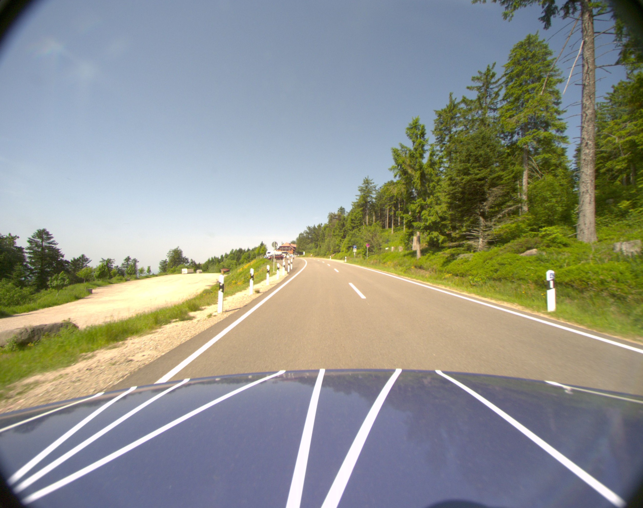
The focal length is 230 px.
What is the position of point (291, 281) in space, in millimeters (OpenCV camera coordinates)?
(-1964, 1546, 13965)

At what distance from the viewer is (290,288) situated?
11069 millimetres

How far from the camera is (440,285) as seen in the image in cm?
1118

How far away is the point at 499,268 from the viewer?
9.68 metres

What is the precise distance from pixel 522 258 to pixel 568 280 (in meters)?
2.87

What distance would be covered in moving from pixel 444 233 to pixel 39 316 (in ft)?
123

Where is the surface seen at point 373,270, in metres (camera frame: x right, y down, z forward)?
(5.02, 1.36, 22.14)

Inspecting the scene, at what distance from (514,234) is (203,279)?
7804 centimetres

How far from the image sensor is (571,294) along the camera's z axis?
672cm

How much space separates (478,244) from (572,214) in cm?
698

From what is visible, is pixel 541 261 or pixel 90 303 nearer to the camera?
pixel 541 261

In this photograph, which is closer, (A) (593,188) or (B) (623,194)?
(A) (593,188)

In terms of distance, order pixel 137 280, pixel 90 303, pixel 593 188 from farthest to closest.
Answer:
pixel 137 280, pixel 90 303, pixel 593 188

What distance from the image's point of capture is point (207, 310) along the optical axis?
745 cm

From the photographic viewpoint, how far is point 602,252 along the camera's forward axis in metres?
8.26

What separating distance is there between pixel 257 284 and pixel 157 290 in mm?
44212

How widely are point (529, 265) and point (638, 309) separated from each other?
3582 millimetres

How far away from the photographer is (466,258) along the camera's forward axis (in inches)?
521

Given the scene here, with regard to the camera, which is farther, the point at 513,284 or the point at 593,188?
the point at 593,188

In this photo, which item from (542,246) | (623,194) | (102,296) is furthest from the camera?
(102,296)

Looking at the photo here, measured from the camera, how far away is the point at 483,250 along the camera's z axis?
495 inches

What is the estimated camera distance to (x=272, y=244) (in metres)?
21.9

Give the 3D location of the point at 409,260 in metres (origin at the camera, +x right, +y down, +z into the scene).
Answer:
(8.10, 0.36, 21.20)
